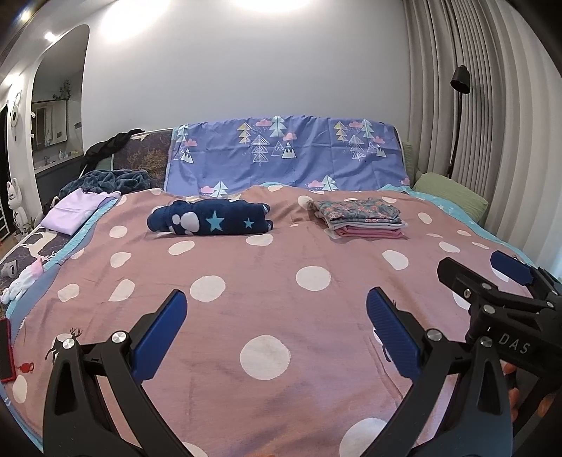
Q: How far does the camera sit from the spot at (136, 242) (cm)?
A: roughly 56.4 cm
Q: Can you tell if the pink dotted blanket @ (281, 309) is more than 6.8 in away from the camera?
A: yes
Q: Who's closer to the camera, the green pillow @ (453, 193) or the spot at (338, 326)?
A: the spot at (338, 326)
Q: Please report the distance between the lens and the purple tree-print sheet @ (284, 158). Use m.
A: roughly 1.192 m
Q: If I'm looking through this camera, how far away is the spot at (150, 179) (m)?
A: roughly 1.121 m
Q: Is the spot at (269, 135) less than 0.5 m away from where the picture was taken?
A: no
